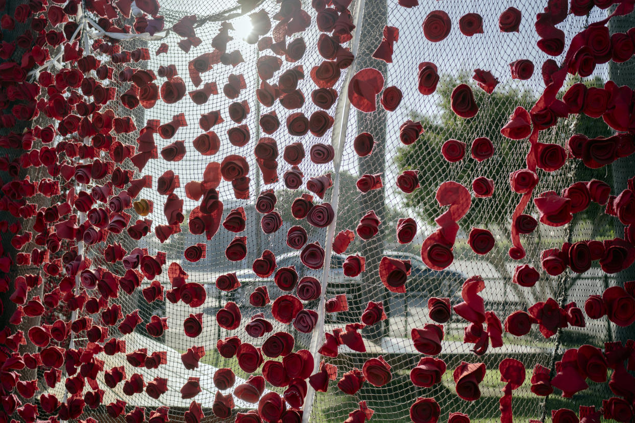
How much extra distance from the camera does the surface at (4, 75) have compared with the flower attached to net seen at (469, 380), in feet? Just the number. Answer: 2.2
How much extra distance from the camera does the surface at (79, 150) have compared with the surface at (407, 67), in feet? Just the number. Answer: 0.8
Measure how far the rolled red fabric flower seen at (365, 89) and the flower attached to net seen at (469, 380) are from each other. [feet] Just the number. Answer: 1.9
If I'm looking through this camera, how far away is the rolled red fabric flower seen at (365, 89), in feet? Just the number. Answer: 3.8
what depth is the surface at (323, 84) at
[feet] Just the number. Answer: 3.9
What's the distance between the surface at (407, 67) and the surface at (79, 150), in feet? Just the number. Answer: 2.9
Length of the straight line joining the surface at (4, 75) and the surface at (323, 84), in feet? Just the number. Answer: 3.5
